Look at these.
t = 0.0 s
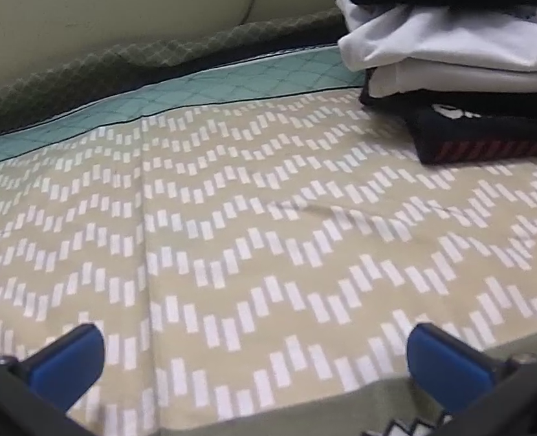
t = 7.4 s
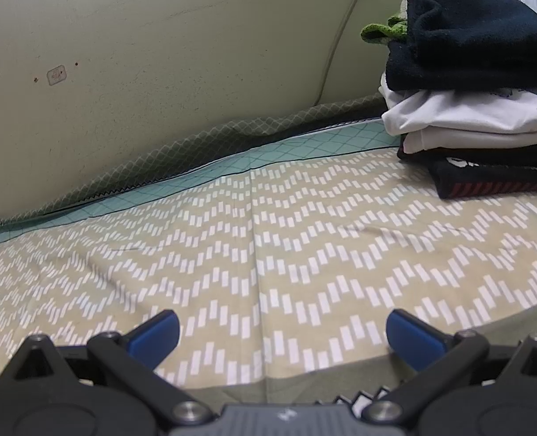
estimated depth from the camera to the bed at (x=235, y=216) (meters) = 0.310
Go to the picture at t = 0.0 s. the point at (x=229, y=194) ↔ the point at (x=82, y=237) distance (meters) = 0.085
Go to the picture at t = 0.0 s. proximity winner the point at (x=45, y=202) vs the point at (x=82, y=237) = point at (x=82, y=237)
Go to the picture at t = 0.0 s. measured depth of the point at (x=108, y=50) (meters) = 0.451
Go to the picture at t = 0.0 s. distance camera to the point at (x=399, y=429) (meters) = 0.140
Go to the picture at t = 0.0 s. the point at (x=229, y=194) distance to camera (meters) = 0.271
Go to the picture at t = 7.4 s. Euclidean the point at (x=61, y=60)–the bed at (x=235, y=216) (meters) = 0.390
